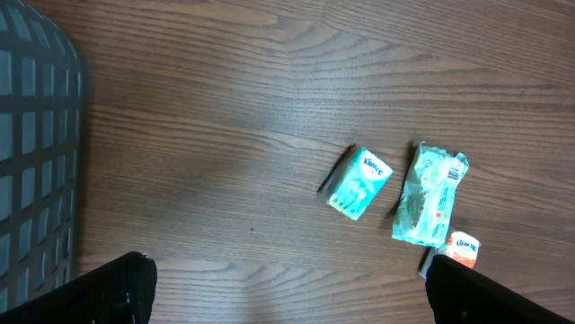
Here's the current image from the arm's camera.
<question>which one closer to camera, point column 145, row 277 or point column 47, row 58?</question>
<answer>point column 145, row 277</answer>
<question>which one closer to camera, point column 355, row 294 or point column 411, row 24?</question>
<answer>point column 411, row 24</answer>
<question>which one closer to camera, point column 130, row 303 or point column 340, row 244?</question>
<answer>point column 130, row 303</answer>
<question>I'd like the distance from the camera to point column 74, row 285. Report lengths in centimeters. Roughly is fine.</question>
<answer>7 centimeters</answer>
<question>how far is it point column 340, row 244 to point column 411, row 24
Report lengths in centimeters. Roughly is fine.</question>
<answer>27 centimeters</answer>
